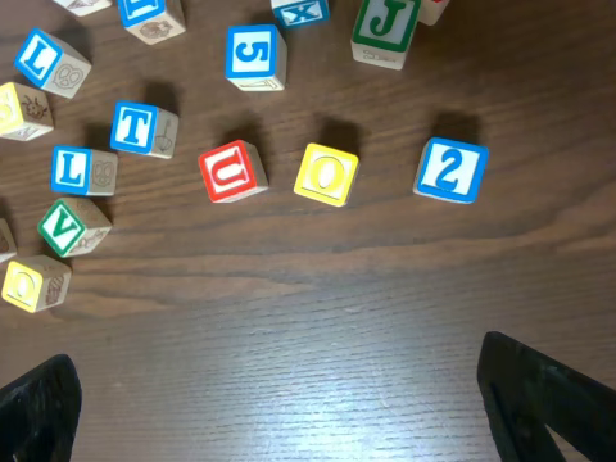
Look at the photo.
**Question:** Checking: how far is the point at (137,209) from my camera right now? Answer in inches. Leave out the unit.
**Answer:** 11.3

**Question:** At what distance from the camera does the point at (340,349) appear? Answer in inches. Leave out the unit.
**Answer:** 10.7

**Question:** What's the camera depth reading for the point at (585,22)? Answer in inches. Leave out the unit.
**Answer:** 9.5

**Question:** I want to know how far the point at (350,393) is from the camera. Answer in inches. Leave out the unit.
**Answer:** 10.7

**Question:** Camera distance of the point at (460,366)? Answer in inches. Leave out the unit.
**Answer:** 10.3

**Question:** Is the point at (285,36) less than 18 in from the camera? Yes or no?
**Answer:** Yes

